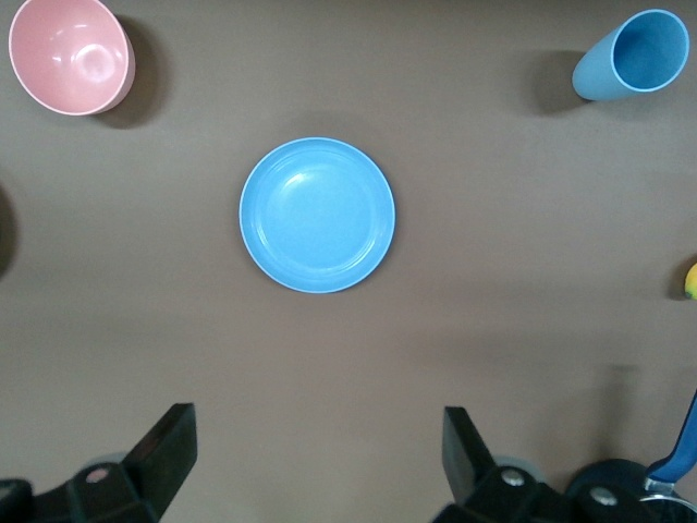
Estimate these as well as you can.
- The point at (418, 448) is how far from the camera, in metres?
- 0.615 metres
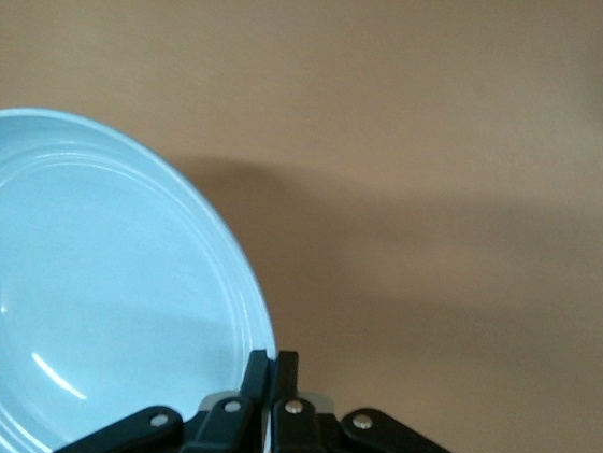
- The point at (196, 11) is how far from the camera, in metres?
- 0.262 metres
